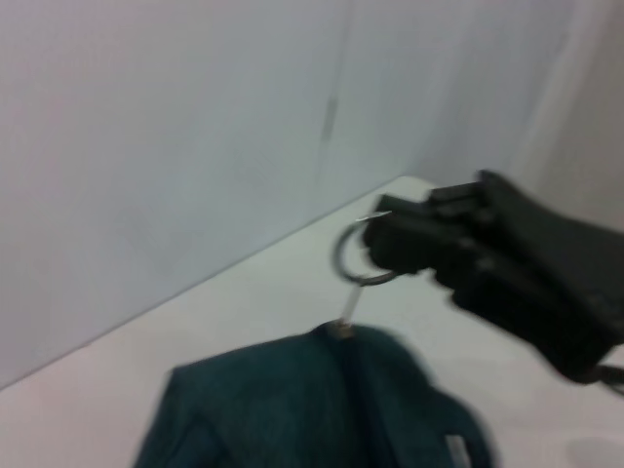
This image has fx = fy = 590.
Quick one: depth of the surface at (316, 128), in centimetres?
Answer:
I'd say 54.2 cm.
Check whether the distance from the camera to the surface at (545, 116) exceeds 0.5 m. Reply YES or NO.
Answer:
YES
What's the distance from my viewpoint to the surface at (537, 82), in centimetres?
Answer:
The depth is 102.1 cm.
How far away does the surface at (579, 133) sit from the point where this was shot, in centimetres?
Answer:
Roughly 128.8 cm from the viewpoint.
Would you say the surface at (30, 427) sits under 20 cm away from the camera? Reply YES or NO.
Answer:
NO
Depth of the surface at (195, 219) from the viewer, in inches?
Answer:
I'd say 18.3 in.
